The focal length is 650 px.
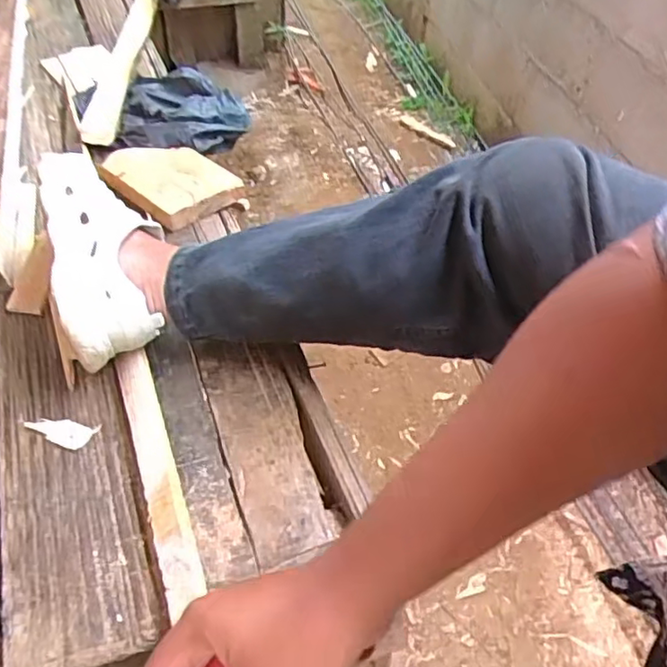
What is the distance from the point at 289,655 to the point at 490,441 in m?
0.14

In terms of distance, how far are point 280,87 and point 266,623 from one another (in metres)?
2.45

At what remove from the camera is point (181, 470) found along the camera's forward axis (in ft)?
1.97

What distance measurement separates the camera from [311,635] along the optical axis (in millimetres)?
304

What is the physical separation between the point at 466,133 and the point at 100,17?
136.0cm

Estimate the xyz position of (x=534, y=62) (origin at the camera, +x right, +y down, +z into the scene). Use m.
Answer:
(0.597, -0.805, 1.921)

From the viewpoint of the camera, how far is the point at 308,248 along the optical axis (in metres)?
0.58

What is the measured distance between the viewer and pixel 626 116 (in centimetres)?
147.4

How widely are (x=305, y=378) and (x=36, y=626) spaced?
1.066 feet

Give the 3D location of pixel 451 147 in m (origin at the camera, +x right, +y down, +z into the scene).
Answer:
(0.418, -0.656, 2.285)

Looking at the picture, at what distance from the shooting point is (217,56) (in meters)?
2.46

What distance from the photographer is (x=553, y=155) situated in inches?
20.49

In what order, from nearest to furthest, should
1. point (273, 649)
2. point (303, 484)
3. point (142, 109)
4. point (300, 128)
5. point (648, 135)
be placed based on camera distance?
point (273, 649)
point (303, 484)
point (142, 109)
point (648, 135)
point (300, 128)

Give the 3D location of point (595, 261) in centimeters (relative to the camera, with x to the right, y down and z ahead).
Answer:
(12.7, -3.5, 31.3)

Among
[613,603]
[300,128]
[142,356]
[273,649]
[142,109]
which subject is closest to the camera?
[273,649]

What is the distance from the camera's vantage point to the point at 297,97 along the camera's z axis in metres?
2.54

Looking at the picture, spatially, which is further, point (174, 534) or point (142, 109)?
point (142, 109)

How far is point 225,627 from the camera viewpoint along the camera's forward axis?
31.5 centimetres

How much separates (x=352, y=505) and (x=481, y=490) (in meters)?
0.30

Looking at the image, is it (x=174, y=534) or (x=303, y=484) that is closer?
(x=174, y=534)

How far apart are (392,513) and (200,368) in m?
0.41

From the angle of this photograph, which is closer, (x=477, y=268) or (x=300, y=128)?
(x=477, y=268)

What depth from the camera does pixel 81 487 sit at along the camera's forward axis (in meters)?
0.59
